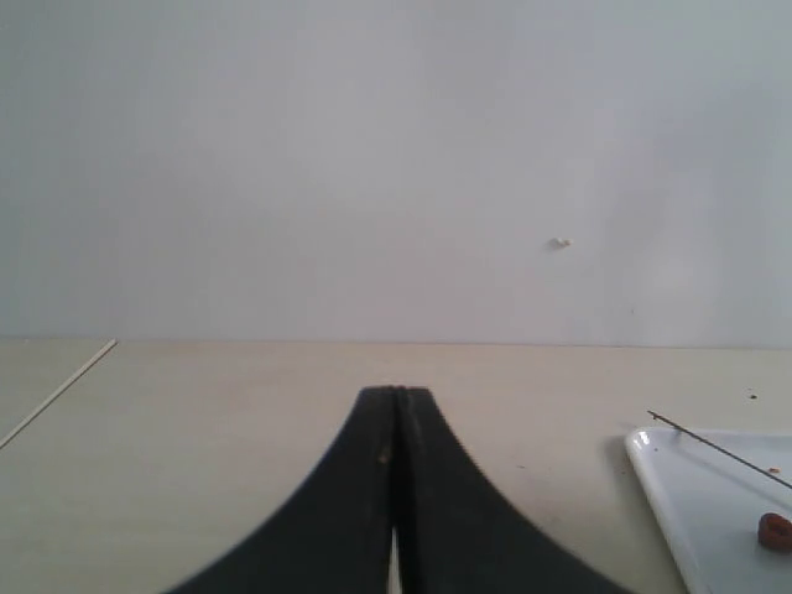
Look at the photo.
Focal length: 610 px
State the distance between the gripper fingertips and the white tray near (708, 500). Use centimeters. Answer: 43.0 cm
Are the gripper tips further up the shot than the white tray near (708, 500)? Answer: yes
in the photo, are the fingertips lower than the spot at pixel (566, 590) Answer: no
